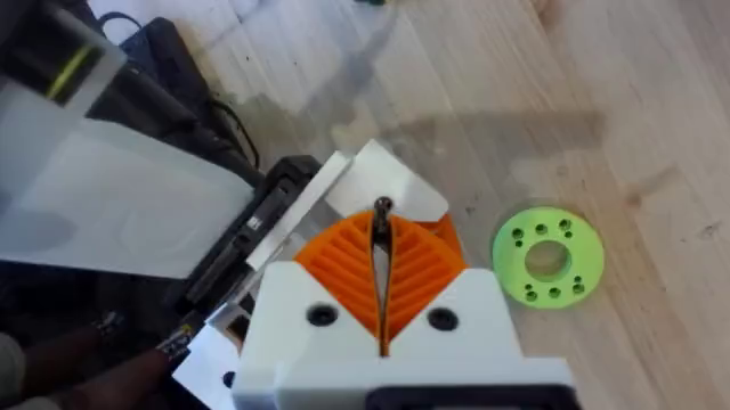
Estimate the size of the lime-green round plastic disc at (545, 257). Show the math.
Real size: about 8.9 cm
Edges: (493, 257), (603, 257)
Size in pixels = 603 - 493 = 110 px
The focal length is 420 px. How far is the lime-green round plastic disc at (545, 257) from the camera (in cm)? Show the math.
Depth = focal length * real size / size in pixels = 420 * 8.9 / 110 = 34.0 cm
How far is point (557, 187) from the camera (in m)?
0.36
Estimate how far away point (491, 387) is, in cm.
9.5
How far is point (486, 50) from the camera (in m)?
0.35
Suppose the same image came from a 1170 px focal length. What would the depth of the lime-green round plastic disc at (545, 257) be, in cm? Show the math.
Depth = focal length * real size / size in pixels = 1170 * 8.9 / 110 = 94.7 cm
